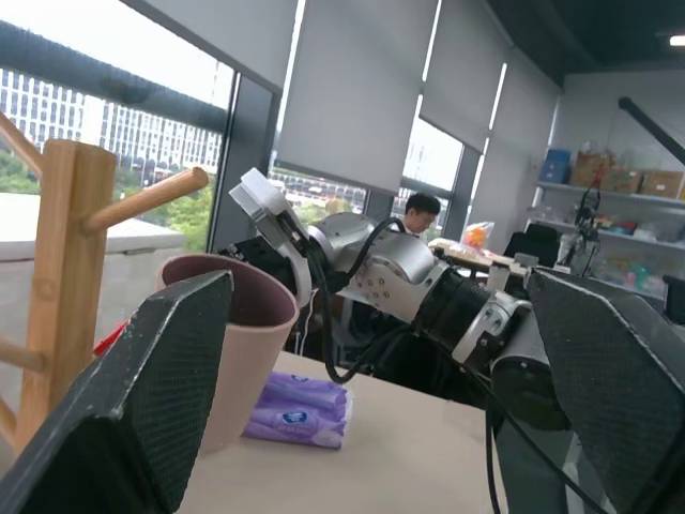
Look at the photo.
> How far is the spot at pixel 182,343 from me, looking through this camera? Tell me briefly.
The depth is 71 millimeters.
> Camera-to-spot at pixel 36,337 range? Tell me briefly.
Depth: 205 millimeters.
> Which lies at a shorter distance from the camera: the spot at pixel 404,267 or the spot at pixel 575,348? Tell me briefly.
That would be the spot at pixel 575,348.
> how far the spot at pixel 182,343 from the spot at pixel 575,348
Tell me briefly.
Close to 71 millimeters.
> whats closer to the camera the spot at pixel 572,408 or the spot at pixel 166,490
Tell me briefly.
The spot at pixel 166,490, it seems.
> How much distance separates the camera from the spot at pixel 51,256? Tell me briefly.
Approximately 198 millimeters.
